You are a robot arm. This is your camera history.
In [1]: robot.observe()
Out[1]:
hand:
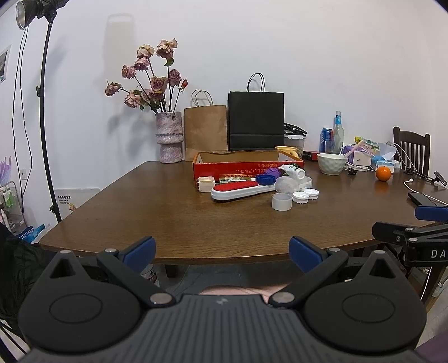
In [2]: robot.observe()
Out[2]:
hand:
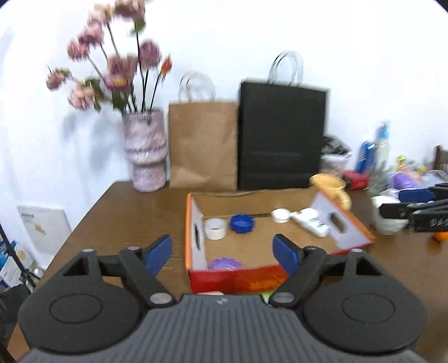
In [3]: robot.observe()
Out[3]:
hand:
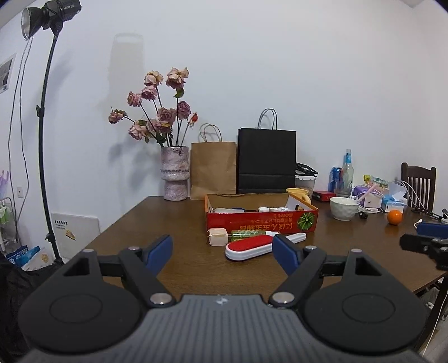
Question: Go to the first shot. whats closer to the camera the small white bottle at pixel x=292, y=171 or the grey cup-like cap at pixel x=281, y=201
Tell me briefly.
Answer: Looks like the grey cup-like cap.

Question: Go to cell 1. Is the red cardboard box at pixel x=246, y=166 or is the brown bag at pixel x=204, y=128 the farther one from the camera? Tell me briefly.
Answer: The brown bag, by depth.

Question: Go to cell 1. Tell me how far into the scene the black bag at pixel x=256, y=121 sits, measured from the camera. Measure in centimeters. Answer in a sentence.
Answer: That's 90.7 cm.

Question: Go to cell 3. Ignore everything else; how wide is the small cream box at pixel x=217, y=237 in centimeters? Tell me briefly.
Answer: Looks like 4.8 cm.

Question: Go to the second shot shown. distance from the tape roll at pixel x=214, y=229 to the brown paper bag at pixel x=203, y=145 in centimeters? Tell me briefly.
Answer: Just about 27.9 cm.

